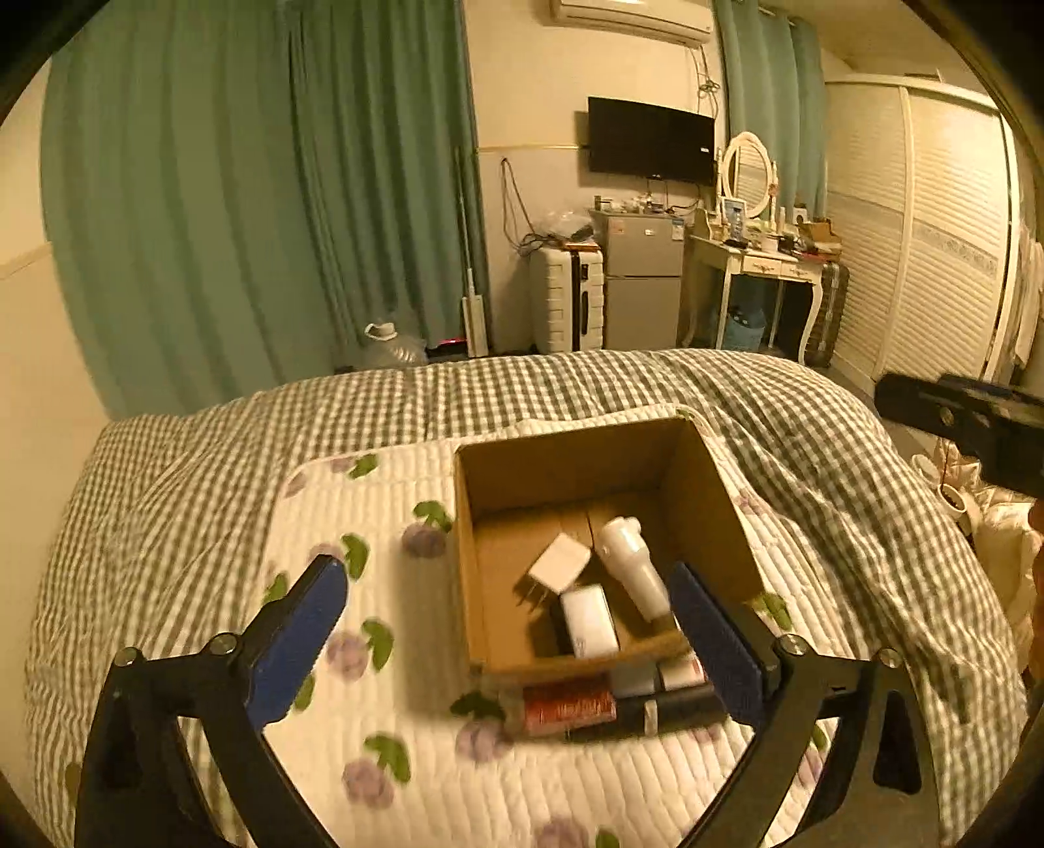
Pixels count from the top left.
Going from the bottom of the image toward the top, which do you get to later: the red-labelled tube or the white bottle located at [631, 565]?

the white bottle

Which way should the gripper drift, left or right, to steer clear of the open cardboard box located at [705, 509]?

left

